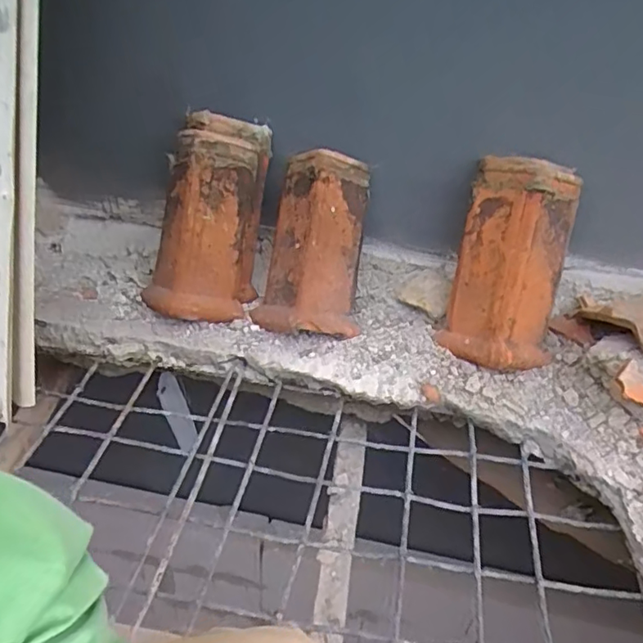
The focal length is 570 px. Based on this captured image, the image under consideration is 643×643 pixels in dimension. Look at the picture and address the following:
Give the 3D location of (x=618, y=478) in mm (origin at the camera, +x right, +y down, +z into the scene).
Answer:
(406, 215, 780)

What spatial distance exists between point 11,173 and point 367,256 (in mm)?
603

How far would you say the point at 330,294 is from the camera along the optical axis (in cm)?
95.8

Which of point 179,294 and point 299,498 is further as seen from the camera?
point 179,294

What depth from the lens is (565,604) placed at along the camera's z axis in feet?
4.467

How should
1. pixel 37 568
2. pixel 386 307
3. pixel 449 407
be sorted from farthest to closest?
pixel 386 307 → pixel 449 407 → pixel 37 568

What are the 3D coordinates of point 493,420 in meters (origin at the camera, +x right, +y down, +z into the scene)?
(0.268, 0.155, 0.890)

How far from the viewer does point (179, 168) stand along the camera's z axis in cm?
97.4

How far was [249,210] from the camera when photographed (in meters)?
0.997

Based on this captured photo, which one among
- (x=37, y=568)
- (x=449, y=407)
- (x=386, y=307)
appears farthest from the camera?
(x=386, y=307)

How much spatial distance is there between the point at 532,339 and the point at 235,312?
50.3 cm

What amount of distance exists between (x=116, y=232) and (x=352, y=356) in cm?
55.8

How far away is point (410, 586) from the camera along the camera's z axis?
4.521 feet

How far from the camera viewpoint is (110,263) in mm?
1102

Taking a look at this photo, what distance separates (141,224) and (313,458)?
0.617 m

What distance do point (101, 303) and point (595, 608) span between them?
1.305 m

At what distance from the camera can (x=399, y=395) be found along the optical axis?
903mm

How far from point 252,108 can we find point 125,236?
1.318 ft

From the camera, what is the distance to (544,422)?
2.837ft

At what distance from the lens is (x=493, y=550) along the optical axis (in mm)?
1077

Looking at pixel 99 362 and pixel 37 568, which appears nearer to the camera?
pixel 37 568

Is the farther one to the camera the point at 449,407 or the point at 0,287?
the point at 449,407

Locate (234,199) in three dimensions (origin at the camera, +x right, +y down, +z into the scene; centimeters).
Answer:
(-14.9, -20.9, 97.6)
